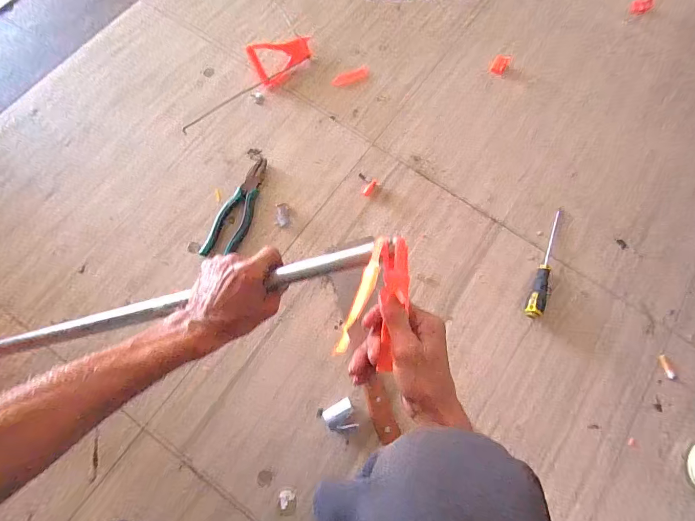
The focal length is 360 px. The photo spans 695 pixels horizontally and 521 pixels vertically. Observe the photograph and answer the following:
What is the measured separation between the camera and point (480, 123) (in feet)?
2.250

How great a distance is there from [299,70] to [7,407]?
67.3 centimetres

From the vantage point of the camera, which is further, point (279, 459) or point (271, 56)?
point (271, 56)

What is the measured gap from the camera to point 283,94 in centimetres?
69.4

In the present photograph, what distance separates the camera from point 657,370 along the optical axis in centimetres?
56.7

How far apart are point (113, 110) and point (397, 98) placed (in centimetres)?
52.9

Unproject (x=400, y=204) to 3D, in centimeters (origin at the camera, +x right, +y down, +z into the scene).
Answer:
(9.3, -9.8, 63.4)

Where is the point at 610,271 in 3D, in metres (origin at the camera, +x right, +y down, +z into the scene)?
(0.442, 0.018, 0.606)

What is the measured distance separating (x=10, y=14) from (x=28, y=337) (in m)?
0.696

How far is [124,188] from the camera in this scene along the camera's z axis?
2.074 feet

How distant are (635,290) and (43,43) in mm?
1206

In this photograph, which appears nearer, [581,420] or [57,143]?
[581,420]

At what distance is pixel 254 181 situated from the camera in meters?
0.621

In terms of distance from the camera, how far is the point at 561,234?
2.052ft

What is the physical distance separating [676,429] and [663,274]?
24.4cm

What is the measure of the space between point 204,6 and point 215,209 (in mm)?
454

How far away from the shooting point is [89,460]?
0.507 metres

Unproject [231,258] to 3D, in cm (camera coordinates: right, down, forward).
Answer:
(-12.1, -0.2, 37.7)

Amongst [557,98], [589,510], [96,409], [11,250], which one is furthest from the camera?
[557,98]

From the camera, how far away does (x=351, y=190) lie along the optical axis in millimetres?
638

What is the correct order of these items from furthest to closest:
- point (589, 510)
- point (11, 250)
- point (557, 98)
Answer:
point (557, 98) > point (11, 250) > point (589, 510)

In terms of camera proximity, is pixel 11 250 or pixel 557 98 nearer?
pixel 11 250

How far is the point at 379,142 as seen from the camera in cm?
67.2
